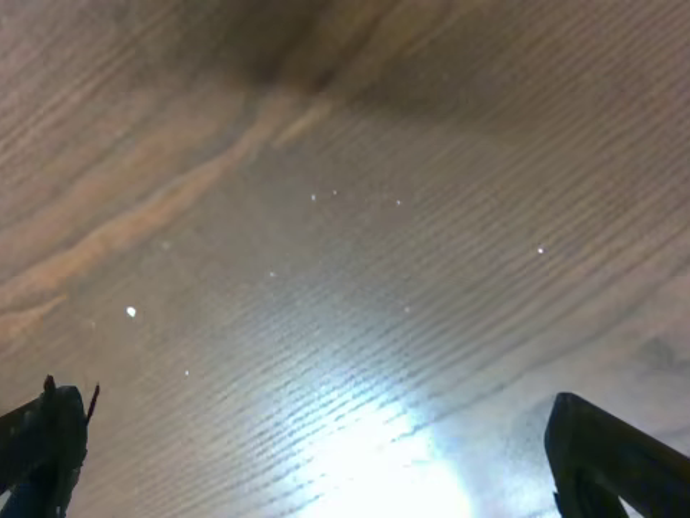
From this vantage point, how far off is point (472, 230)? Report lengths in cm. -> 23.4 centimeters
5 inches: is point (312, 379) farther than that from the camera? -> Yes
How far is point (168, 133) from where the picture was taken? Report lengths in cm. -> 23.1 centimeters
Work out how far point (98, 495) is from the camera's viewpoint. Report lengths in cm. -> 25.8 centimeters
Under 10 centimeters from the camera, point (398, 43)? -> No
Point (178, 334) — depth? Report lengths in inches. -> 9.6 inches
